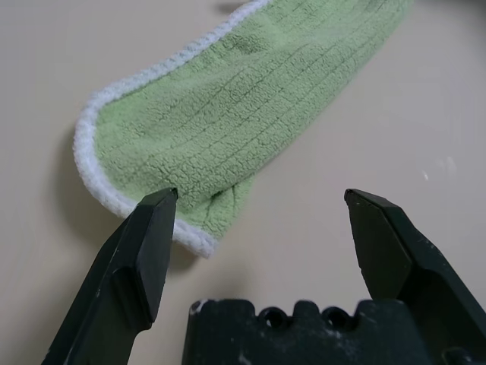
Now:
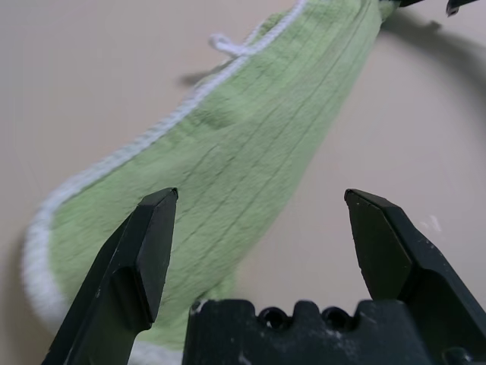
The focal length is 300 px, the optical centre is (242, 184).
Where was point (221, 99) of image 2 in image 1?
[255, 26]
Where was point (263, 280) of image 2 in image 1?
[276, 191]
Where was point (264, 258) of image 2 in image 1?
[279, 173]
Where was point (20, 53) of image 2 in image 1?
out of view
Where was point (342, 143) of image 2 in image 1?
[368, 82]
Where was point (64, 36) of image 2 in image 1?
out of view
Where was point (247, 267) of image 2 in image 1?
[262, 179]
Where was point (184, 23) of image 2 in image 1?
out of view
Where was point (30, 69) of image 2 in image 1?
out of view
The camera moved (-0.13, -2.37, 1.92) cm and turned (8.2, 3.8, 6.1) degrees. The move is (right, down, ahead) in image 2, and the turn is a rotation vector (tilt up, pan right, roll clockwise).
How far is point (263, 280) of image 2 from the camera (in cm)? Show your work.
Same point in image 1: (276, 191)
Lens distortion: small
Corrected for the turn = (276, 191) rotated by (-8.2, -3.8, -6.1) degrees = (259, 232)
Shift in y = 232 − 280 = -48 px
Pixels from centre = 232 − 184 = 48 px
Depth = (focal length × move down − pixels from centre × move ahead) ÷ shift = (300 × (-2.37) − 48 × 1.92) ÷ (-48) = (-711 − 92.16) ÷ (-48) = -803.16 ÷ (-48) = 16.7 cm
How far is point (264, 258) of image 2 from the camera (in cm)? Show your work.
Same point in image 1: (279, 173)
Lens distortion: small
Corrected for the turn = (279, 173) rotated by (-8.2, -3.8, -6.1) degrees = (260, 213)
Shift in y = 213 − 258 = -45 px
Pixels from centre = 213 − 184 = 29 px
Depth = (focal length × move down − pixels from centre × move ahead) ÷ shift = (300 × (-2.37) − 29 × 1.92) ÷ (-45) = (-711 − 55.68) ÷ (-45) = -766.68 ÷ (-45) = 17.0 cm
